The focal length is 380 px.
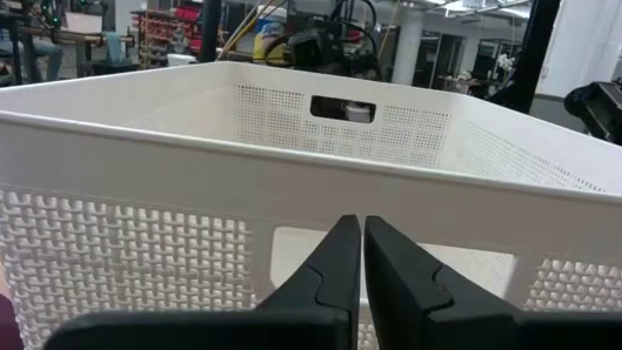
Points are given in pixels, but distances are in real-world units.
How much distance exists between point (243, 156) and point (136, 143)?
0.116 feet

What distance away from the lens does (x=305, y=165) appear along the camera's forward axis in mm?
126

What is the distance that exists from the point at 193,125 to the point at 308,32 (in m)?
0.30

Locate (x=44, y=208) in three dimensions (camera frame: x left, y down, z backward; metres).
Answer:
(0.096, 0.012, -0.140)

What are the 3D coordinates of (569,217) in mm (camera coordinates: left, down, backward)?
(-90, 15, -127)

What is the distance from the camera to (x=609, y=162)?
0.20m

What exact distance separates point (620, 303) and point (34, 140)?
0.22m

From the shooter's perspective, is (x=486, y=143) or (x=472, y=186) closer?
(x=472, y=186)

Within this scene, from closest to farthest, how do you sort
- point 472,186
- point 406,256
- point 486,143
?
point 406,256, point 472,186, point 486,143

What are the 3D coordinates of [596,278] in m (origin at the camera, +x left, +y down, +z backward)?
(-0.108, 0.039, -0.139)

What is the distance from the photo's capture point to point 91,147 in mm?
128

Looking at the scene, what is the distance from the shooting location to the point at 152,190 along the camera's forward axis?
13.3 cm

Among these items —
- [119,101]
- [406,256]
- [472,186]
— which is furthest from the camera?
[119,101]

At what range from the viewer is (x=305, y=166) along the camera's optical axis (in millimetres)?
126

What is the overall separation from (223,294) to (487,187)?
4.09 inches

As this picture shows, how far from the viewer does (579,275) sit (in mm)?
139

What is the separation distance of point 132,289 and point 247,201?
2.44 inches

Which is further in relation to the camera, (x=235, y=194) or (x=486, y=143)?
(x=486, y=143)

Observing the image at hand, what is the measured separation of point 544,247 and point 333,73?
0.45 m

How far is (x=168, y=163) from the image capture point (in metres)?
0.13

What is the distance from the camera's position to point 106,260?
14.6 centimetres

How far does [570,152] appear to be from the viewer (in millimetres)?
229

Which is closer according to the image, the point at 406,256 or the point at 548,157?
the point at 406,256
